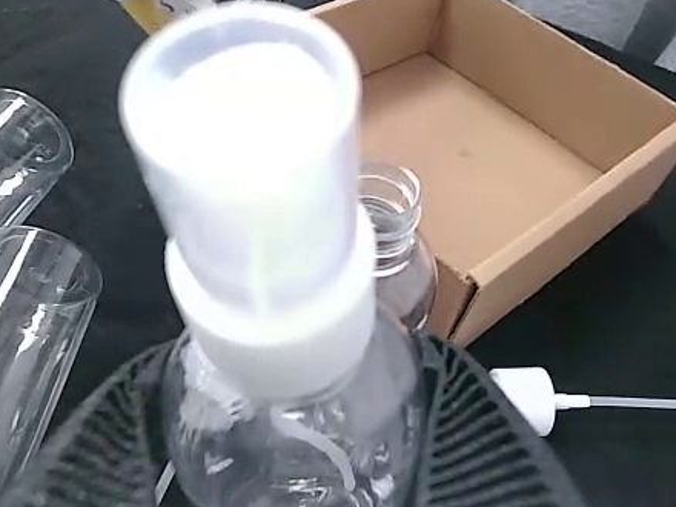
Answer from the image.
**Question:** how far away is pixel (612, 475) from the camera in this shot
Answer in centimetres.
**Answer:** Approx. 23.8 cm

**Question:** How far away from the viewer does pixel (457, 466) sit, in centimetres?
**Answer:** Approx. 9.7 cm

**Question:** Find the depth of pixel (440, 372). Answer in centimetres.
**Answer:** Approx. 11.5 cm

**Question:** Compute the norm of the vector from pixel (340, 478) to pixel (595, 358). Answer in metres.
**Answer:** Approx. 0.186 m

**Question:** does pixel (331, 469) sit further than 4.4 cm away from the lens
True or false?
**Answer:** True

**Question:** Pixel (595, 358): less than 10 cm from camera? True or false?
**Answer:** False

